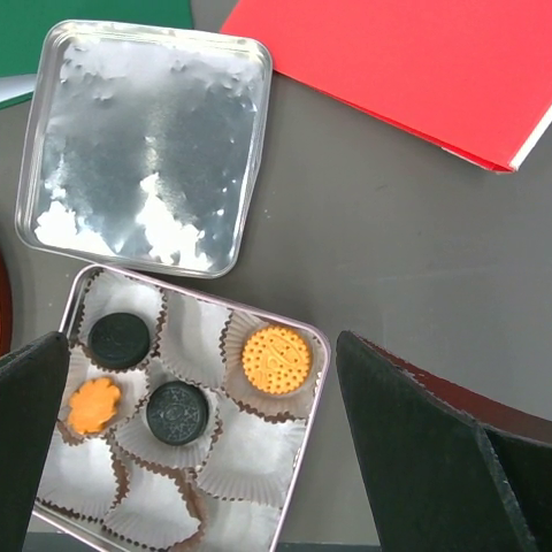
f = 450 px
Told to pick the object farther left in the photo, which should the robot choose: the orange round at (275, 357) or the orange flower at (93, 401)?
The orange flower.
Poking the tin lid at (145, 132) so it moves away from the image's vertical centre line: right or left side?
Right.
From which side should air be blown at the tin lid to move it away from the photo's middle, right or left?
Right.
If pixel rows were numbered from the bottom of the photo upward, which of the orange flower at (93, 401) or the tin lid would sit on a higher-numbered row?
The tin lid.
In a horizontally mirrored copy of this shot, the orange flower at (93, 401) sits on which side of the orange round, right or left?
Right.
